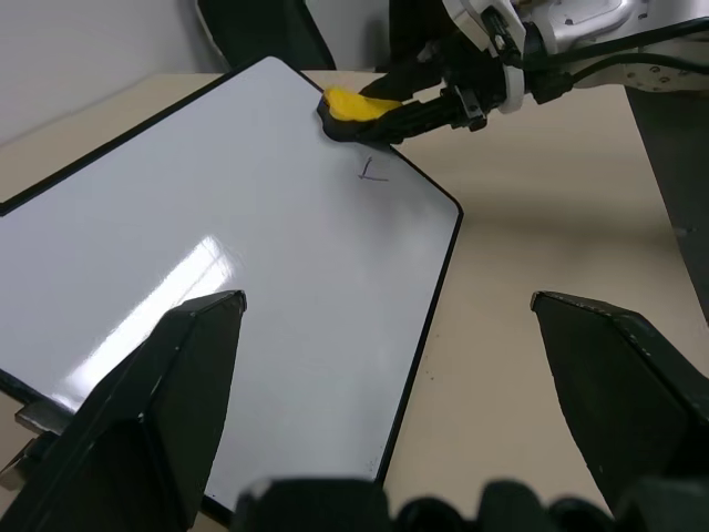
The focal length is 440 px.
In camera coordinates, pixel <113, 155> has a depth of 19.7 cm.
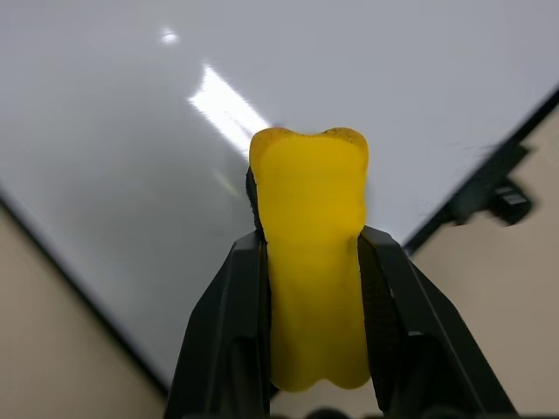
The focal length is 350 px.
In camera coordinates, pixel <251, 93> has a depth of 11.5 cm.
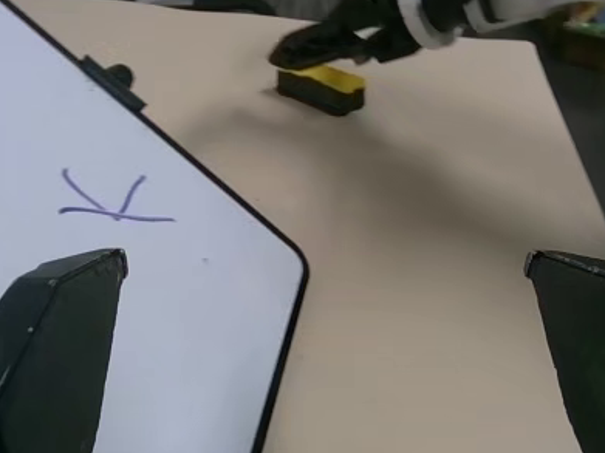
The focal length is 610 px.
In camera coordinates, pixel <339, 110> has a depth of 46.8 cm.
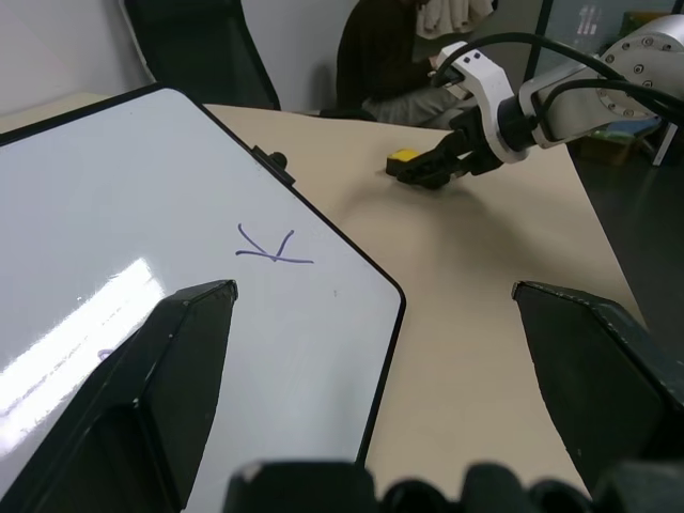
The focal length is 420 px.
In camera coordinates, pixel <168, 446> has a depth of 6.4 cm.
